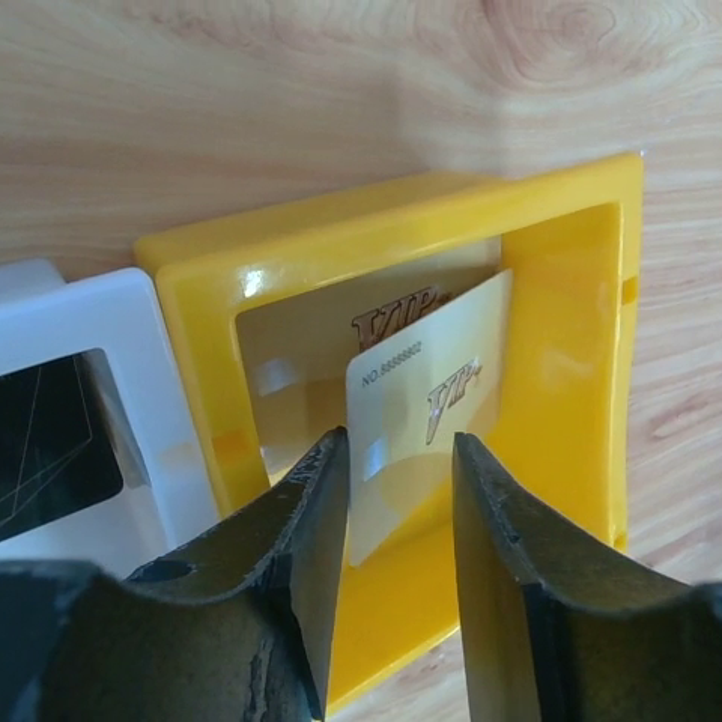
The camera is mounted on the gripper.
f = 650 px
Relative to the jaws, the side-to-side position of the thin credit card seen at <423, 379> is 0.006 m to the right.
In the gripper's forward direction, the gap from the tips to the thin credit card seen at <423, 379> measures 0.022 m.
